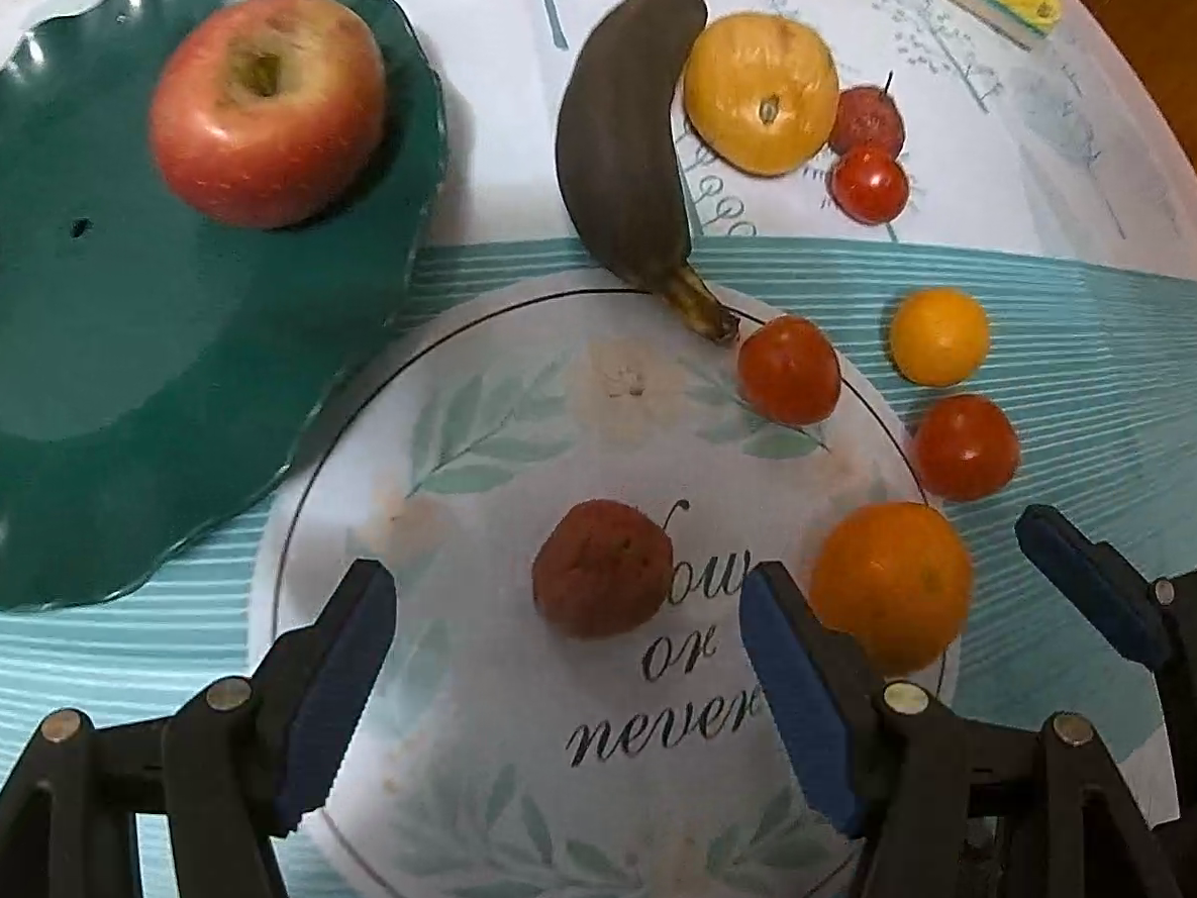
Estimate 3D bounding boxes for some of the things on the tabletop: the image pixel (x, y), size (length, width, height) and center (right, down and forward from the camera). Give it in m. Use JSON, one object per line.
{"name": "red cherry tomato", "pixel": [789, 373], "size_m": [0.028, 0.022, 0.025], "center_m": [0.050, -0.018, 0.163]}
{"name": "orange fruit", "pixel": [938, 337], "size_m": [0.030, 0.028, 0.028], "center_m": [0.105, -0.032, 0.175]}

